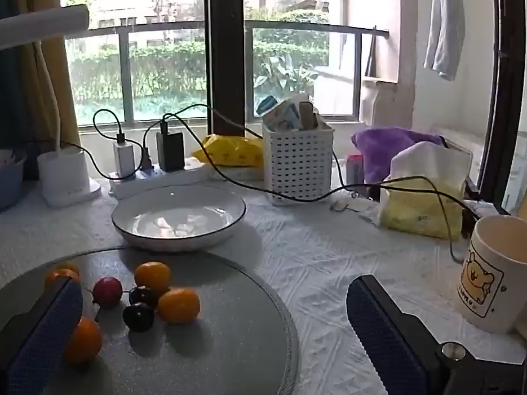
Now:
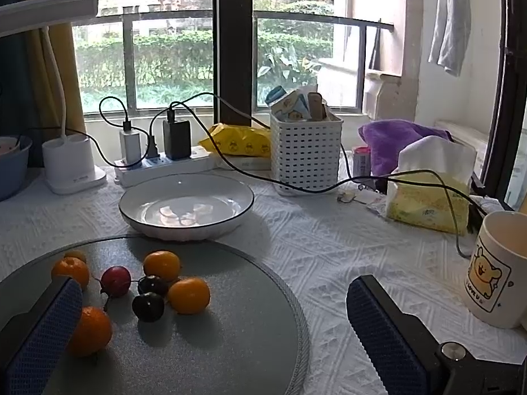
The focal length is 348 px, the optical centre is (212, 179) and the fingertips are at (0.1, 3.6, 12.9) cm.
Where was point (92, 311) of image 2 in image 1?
[83, 321]
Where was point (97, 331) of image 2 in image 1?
[88, 340]
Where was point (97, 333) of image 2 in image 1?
[87, 343]
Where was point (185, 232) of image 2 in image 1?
[176, 243]
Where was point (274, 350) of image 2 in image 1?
[263, 359]
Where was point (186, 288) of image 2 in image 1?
[176, 298]
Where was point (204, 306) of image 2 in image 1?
[194, 316]
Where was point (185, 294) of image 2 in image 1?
[175, 305]
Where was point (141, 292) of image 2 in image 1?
[131, 303]
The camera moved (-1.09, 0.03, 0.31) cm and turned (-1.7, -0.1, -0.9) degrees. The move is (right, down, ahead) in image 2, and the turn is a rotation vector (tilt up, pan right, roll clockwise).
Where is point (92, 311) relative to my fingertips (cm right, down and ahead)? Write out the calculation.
Match in image 1: (83, 321)
Lens distortion: too large to triangulate
Depth ≈ 24.6 cm
Right of the camera ≈ -9.3 cm
Down from the camera ≈ 10.3 cm
From the fingertips = (right, down, depth) - fingertips = (-9.3, 10.3, 24.6) - (0.1, 3.6, 12.9) = (-9.4, 6.7, 11.7) cm
Between the fingers? no
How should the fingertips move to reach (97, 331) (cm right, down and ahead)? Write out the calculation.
Match in image 1: (88, 340)
Lens distortion: too large to triangulate
Depth ≈ 23.4 cm
Right of the camera ≈ -8.6 cm
Down from the camera ≈ 11.4 cm
From the fingertips = (right, down, depth) - fingertips = (-8.6, 11.4, 23.4) - (0.1, 3.6, 12.9) = (-8.7, 7.8, 10.5) cm
Between the fingers? no
